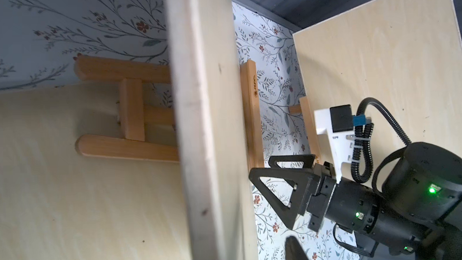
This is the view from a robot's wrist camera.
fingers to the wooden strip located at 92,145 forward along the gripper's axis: 3.7 inches
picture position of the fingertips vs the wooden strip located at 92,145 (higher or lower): Lower
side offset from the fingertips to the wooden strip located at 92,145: Left: 5.8 inches
